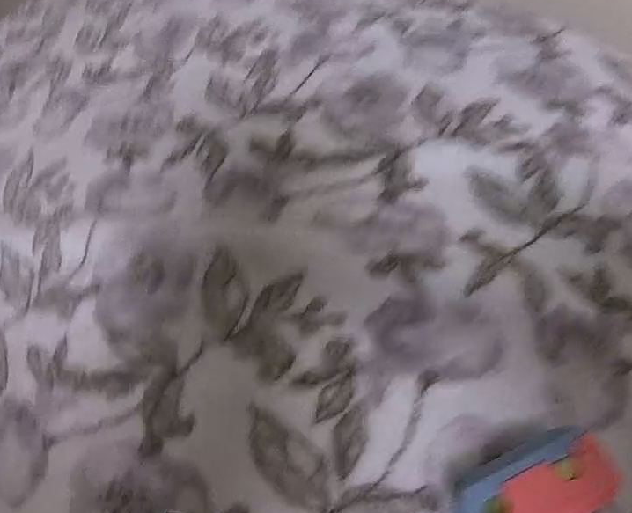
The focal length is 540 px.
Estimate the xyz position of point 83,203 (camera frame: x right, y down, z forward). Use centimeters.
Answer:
(-15.4, -4.0, 33.5)

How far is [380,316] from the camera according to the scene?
0.266 meters

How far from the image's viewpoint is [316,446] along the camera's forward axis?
232 mm

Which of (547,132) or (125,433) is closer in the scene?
(125,433)

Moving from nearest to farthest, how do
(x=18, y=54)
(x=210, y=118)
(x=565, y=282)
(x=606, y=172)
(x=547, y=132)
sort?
(x=565, y=282)
(x=606, y=172)
(x=547, y=132)
(x=210, y=118)
(x=18, y=54)

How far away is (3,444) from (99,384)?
0.068 metres

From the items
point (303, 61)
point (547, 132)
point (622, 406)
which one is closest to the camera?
point (622, 406)

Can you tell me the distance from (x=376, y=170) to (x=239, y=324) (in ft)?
0.406

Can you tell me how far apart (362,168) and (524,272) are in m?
0.115

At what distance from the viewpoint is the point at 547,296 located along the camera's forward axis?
10.22 inches

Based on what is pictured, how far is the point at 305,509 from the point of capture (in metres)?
0.216

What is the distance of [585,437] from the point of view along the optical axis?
0.201 m

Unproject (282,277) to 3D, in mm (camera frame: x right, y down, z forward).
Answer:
(-18, 11, 283)

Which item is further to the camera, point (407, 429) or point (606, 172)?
point (606, 172)

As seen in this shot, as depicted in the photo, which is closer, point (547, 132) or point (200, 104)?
point (547, 132)

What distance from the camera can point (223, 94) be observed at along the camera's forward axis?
1.253ft

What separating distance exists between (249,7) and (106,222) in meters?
0.254

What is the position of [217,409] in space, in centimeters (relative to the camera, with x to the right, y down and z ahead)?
(-4.8, 7.0, 24.6)

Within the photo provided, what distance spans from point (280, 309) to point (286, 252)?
0.108 feet

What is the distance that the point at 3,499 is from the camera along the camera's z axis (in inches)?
9.02

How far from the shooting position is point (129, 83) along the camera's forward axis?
0.409 m

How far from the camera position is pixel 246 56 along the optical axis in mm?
408

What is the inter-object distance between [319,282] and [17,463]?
18.9cm
